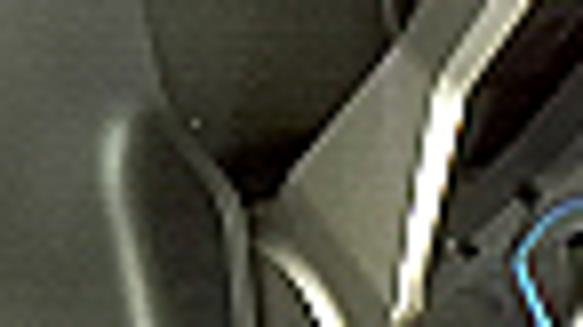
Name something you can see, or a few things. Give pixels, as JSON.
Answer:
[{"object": "blue cable", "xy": [539, 299]}]

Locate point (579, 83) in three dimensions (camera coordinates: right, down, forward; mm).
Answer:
(86, -23, 232)

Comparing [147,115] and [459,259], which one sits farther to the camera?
[147,115]

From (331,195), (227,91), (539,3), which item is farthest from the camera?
(227,91)

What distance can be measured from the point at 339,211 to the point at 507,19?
9.0 centimetres

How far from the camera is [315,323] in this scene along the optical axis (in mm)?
283

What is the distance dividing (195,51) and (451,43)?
17.1cm

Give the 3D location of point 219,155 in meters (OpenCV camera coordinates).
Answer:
(-0.038, -0.004, 0.378)

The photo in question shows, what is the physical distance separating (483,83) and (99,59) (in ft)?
0.518

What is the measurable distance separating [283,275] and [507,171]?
0.096m

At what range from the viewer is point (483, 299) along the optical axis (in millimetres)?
318

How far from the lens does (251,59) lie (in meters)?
0.406

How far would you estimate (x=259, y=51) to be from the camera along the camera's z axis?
410 mm

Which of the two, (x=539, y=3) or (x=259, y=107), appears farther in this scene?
(x=259, y=107)

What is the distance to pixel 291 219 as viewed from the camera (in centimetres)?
29.7

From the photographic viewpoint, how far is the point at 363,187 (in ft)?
0.891

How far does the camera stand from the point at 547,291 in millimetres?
358

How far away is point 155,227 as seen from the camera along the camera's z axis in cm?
30.6
